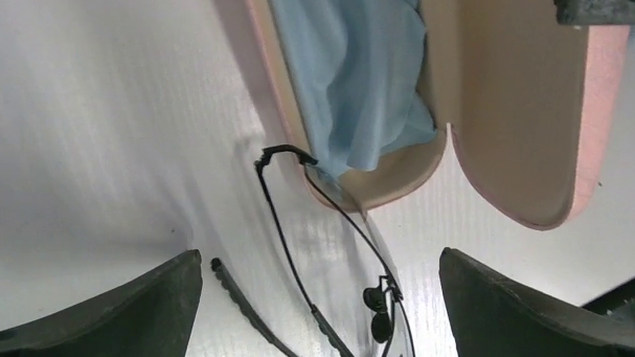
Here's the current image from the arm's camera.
Q1. To grab the light blue cloth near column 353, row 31, do I steer left or right? Reply in plain English.
A1. Right, I think.

Q2. Estimate the straight-line distance from the gripper tips to the case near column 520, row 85. Reply in plain English.
A2. Around 8.7 centimeters, I'd say.

Q3. depth from camera for the light blue cloth
Reply in plain English.
A3. The depth is 13.9 centimeters.

